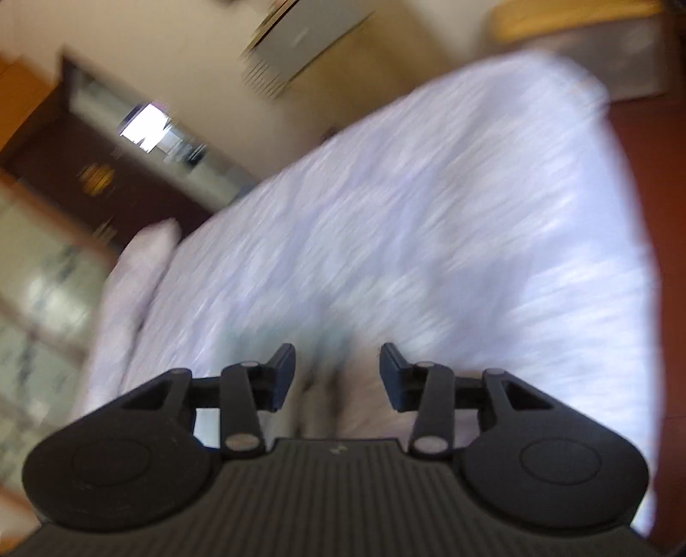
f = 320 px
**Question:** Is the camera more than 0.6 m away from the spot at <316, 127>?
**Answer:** Yep.

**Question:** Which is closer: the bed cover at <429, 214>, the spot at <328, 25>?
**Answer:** The bed cover at <429, 214>.

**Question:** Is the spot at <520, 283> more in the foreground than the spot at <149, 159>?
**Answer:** Yep.

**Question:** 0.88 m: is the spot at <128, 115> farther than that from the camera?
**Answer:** Yep.

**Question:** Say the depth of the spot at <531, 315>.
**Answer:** Approximately 0.139 m.

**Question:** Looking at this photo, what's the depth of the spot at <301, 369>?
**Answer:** Approximately 0.244 m.

